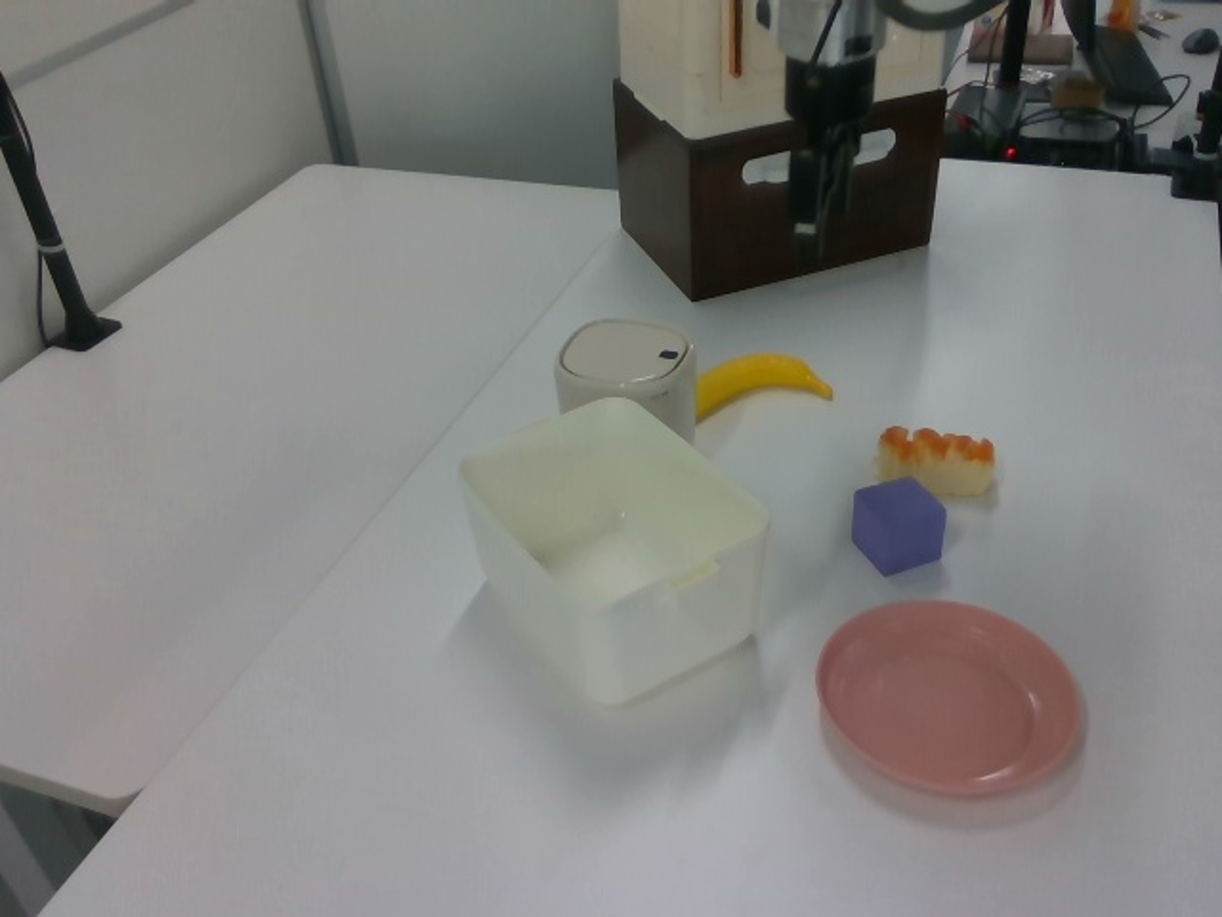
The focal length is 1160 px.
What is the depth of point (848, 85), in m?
0.95
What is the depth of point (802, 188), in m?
0.98
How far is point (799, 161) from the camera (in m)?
0.97
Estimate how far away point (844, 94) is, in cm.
95.4
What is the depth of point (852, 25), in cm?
91.3
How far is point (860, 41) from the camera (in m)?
0.92
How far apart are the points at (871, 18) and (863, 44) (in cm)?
2.2
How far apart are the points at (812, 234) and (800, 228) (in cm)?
1.1
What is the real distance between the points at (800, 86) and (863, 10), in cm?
8.0
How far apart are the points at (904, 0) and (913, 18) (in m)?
0.02
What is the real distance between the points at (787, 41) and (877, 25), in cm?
7.1
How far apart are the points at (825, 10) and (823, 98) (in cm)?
7.4
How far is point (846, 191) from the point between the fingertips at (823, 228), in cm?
4.7
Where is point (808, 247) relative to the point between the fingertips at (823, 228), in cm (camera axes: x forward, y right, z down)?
-4.5, -2.2, 2.6
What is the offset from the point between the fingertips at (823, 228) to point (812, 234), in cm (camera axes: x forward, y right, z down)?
-5.6, -2.0, 1.6
